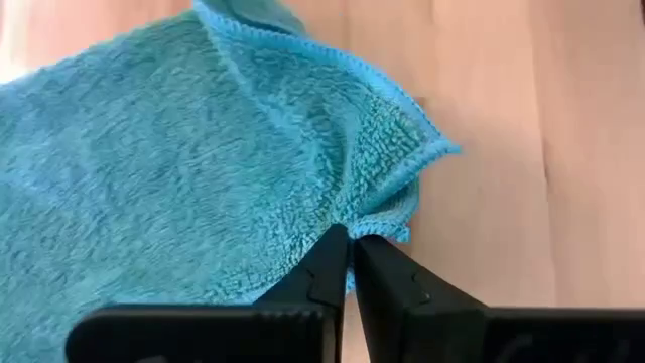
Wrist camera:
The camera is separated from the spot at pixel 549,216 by 5.2 inches.
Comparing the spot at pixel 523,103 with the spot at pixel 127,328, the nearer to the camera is the spot at pixel 127,328.
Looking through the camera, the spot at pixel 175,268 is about 5.3 inches away.
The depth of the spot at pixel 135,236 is 5.3 inches.
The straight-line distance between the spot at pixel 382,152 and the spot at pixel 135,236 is 4.2 inches.
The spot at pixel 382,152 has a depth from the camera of 4.7 inches.
